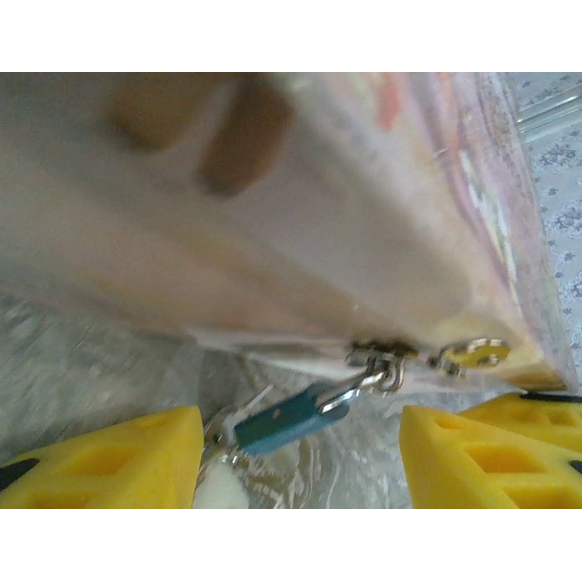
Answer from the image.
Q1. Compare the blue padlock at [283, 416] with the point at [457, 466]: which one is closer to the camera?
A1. The point at [457, 466]

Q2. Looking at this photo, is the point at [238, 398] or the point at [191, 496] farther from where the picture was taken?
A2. The point at [238, 398]

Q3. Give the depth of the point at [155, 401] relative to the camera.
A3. Around 10.0 cm

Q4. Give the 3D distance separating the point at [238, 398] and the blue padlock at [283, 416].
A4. Around 3.3 cm

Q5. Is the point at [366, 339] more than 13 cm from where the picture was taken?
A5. Nope

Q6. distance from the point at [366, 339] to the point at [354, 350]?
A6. Around 0.9 cm

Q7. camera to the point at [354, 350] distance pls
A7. Around 9.2 cm

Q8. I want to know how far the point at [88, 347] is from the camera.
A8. Around 8.9 cm

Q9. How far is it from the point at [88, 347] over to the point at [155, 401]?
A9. Around 2.4 cm

